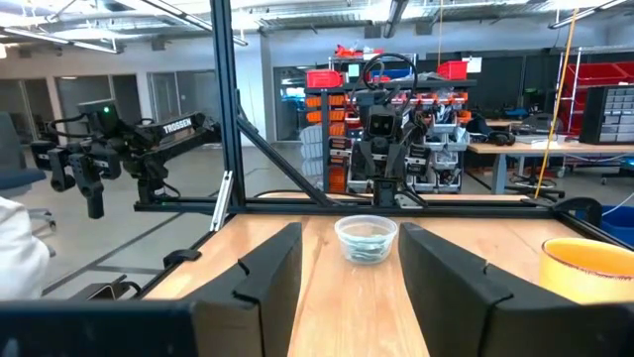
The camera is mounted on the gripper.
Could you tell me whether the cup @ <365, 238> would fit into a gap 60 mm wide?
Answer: No.
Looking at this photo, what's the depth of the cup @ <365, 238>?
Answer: Close to 49.8 cm.
